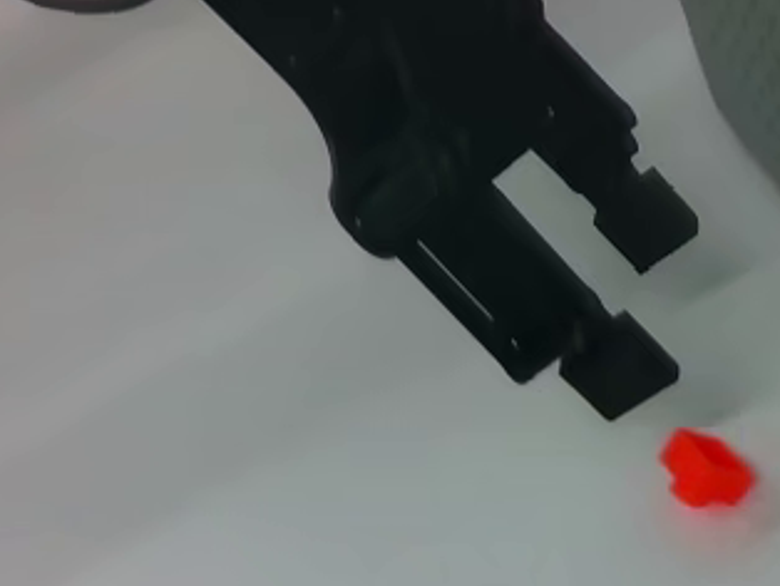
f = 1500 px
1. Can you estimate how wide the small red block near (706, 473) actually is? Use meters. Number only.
0.022
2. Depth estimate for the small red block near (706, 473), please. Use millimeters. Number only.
349
